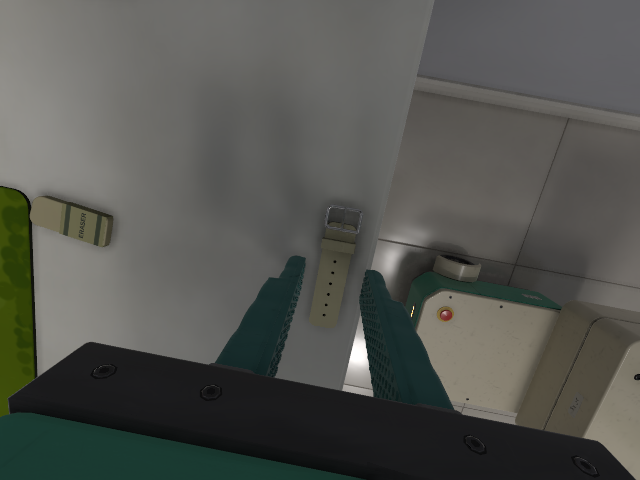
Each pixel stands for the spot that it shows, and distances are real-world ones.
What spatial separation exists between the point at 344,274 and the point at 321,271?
0.02 metres

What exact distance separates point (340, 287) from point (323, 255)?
2.9 centimetres

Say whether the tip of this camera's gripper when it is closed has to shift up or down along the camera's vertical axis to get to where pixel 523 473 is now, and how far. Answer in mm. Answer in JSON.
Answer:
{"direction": "down", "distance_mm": 20}

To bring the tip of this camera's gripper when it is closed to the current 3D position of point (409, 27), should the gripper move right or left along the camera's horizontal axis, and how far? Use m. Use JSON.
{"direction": "right", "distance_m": 0.047}

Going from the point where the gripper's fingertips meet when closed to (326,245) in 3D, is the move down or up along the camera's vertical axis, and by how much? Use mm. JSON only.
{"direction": "up", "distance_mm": 23}

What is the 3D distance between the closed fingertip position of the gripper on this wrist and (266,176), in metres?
0.09

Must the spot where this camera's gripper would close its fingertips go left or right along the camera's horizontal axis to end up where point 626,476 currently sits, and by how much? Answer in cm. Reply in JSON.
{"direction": "right", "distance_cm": 5.7}

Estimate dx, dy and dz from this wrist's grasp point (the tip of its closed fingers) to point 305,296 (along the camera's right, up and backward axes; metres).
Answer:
(-0.020, -0.018, -0.031)

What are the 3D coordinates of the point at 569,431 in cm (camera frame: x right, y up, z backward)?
(61.2, -47.0, -73.7)

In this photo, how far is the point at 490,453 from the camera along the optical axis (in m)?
0.06

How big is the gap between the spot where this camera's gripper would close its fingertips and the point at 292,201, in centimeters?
6.4

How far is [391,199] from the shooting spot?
1.00 m

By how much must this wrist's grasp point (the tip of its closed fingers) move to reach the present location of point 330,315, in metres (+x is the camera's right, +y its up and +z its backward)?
(-0.001, -0.032, -0.030)

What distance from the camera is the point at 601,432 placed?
2.273ft

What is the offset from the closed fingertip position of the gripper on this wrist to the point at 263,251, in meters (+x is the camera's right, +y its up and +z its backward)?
(-0.052, 0.018, -0.023)

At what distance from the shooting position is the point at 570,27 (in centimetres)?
47.8

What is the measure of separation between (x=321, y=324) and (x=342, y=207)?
9.5 centimetres

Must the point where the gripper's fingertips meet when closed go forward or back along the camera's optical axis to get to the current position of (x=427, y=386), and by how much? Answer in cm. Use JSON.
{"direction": "back", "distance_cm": 11.0}

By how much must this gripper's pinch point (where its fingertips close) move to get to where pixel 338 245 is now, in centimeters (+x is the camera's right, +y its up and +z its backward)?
(0.5, 2.3, -1.3)

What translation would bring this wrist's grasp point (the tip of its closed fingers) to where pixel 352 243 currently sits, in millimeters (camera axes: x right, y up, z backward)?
(15, 24, -12)
